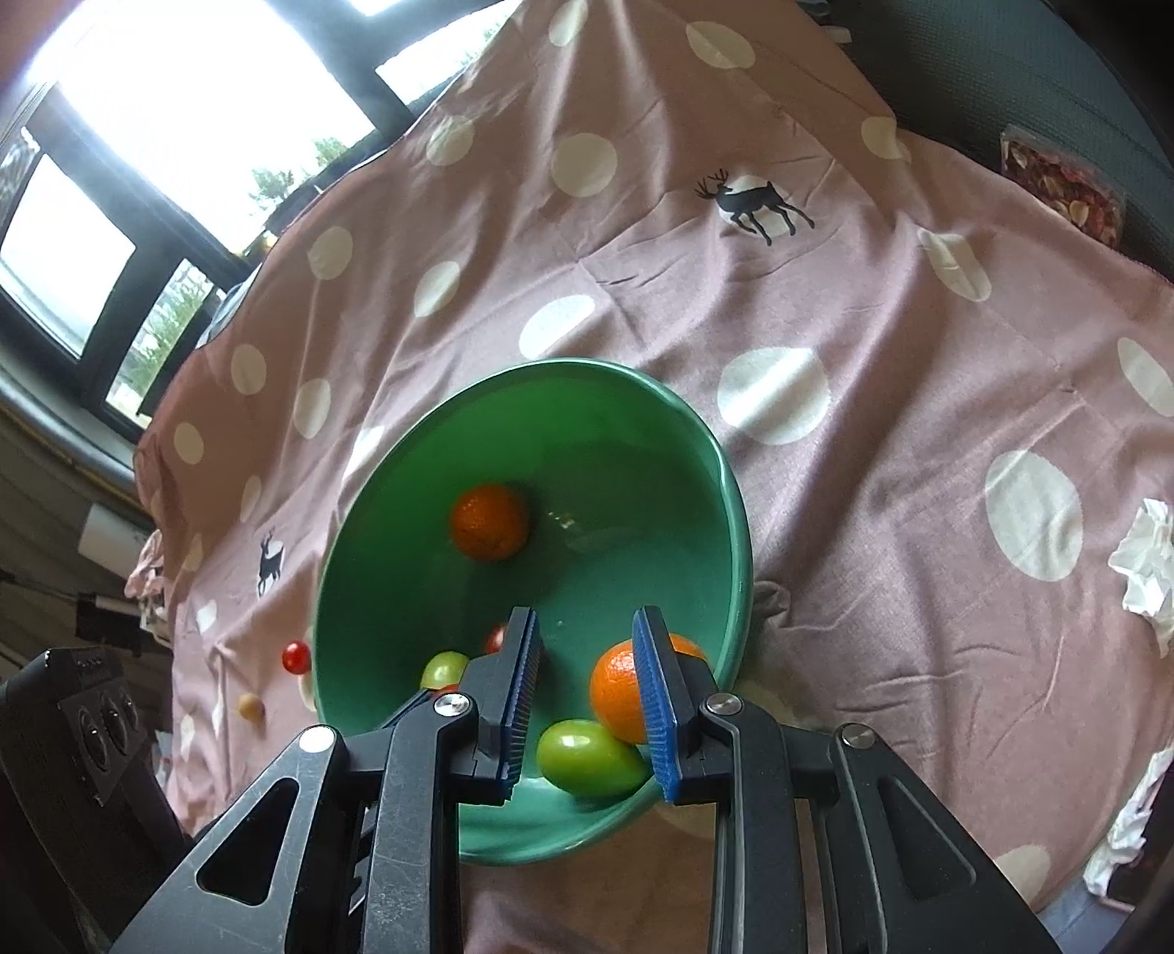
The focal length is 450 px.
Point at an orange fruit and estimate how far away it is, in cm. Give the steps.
Pixel: (486, 521)
Opposite edges: (449, 523), (528, 523)
Size in the image = 528 - 449 = 79 px
Physical size ≈ 4.3 cm
Depth = focal length × physical size / size in the image = 450 × 4.3 / 79 = 24.5 cm
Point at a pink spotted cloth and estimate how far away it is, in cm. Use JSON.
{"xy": [935, 392], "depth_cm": 18.7}
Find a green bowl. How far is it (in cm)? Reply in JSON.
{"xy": [629, 488], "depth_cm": 22.6}
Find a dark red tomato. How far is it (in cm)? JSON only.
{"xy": [295, 657], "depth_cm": 29.7}
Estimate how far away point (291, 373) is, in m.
0.474
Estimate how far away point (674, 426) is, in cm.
16.5
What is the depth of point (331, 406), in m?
0.441
